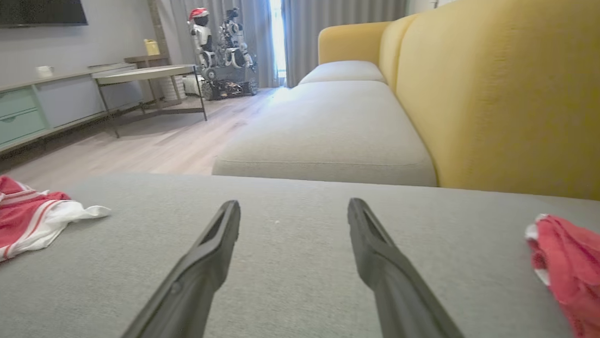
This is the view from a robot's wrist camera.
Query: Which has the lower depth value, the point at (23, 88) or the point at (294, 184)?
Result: point at (294, 184)
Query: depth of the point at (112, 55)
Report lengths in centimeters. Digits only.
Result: 274.3
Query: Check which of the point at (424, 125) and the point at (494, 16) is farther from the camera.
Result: point at (424, 125)
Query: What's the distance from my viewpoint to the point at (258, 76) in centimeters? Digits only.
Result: 371.3
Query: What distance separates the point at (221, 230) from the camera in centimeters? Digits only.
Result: 8.9
